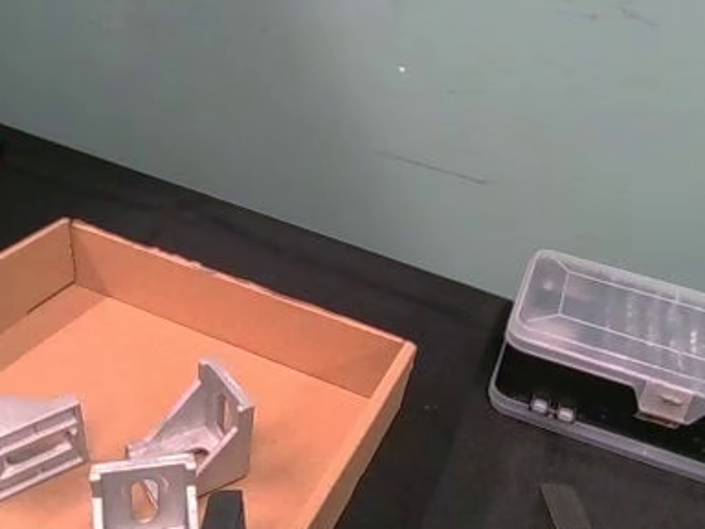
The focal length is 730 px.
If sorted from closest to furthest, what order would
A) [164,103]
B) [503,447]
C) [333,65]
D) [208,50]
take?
[503,447], [333,65], [208,50], [164,103]

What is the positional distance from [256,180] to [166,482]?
0.596m

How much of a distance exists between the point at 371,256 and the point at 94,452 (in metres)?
0.224

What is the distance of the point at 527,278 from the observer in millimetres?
382

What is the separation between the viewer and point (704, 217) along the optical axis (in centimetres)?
63.5

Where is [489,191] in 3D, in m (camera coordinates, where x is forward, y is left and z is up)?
(0.712, -0.134, 0.071)

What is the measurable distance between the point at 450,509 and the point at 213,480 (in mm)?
100

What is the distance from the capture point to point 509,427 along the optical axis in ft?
1.159

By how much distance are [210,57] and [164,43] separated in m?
0.061

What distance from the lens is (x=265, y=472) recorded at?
0.305 metres

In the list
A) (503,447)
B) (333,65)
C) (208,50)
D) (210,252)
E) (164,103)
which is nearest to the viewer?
(503,447)

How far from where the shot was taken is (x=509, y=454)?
1.109 ft

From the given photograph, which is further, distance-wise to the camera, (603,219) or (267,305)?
(603,219)

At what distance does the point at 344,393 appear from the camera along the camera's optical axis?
355 millimetres

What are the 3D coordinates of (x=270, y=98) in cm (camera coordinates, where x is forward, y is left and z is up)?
(76.8, 8.7, 17.7)

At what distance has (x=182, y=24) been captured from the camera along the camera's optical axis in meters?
0.774

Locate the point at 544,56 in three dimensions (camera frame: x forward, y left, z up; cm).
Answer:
(63.3, -16.7, 18.2)

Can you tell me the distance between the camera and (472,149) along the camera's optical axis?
27.53 inches

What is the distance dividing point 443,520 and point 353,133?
1.670ft

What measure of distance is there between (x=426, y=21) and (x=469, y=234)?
0.214 metres

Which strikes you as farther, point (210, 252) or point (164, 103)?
point (164, 103)

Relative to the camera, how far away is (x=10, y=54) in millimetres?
904
